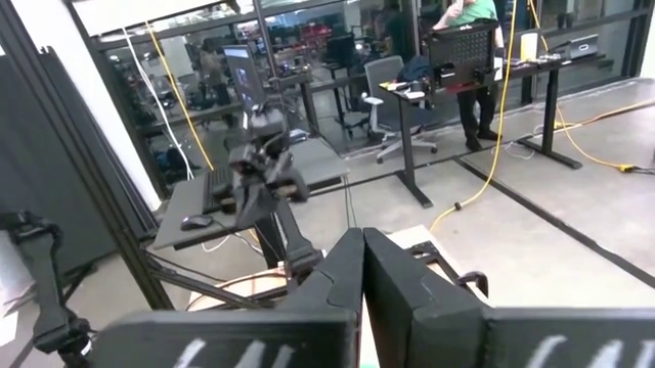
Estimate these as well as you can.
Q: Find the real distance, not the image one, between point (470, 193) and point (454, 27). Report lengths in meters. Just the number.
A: 1.37
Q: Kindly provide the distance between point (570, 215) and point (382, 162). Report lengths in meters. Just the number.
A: 1.87
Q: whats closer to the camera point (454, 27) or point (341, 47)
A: point (454, 27)
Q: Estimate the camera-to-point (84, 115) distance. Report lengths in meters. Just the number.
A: 2.95
